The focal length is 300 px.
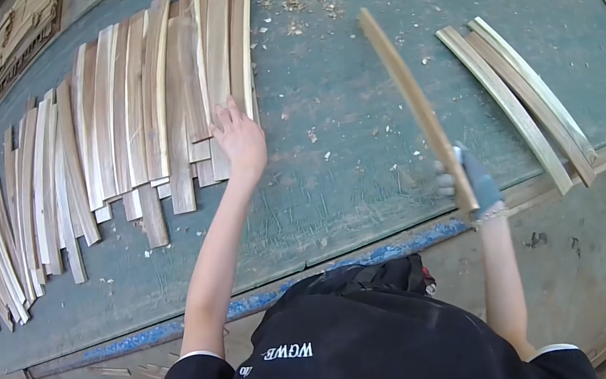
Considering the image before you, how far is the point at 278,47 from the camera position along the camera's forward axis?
1.796ft

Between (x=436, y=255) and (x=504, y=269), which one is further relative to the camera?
(x=436, y=255)

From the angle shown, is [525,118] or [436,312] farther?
[525,118]

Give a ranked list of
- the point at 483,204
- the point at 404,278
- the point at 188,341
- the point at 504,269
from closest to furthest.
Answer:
1. the point at 188,341
2. the point at 504,269
3. the point at 483,204
4. the point at 404,278

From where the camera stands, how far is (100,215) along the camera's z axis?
1.818 feet

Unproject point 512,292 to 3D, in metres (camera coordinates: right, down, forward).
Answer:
(0.280, 0.132, 0.317)

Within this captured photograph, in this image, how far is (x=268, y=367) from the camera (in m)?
0.186

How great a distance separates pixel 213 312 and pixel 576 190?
189.8 cm

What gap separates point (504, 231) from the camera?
1.143 ft

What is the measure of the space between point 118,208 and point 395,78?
0.594 m

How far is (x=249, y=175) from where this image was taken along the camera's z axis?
16.37 inches

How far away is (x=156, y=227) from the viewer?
0.539m

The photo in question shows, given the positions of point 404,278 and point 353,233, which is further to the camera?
point 353,233

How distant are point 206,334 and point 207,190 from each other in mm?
313

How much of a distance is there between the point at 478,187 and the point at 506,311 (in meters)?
0.182

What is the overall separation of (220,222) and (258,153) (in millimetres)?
117

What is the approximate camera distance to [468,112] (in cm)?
52.0

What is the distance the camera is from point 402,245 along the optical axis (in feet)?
1.767

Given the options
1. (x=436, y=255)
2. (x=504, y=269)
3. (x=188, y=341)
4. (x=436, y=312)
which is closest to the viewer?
(x=436, y=312)

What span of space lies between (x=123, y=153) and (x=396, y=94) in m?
0.545

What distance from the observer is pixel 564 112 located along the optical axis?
1.498 feet

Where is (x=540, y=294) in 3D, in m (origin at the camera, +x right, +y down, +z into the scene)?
(1.313, 0.545, 1.228)

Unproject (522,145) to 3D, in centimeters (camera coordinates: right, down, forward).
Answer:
(43.5, -10.8, 49.3)
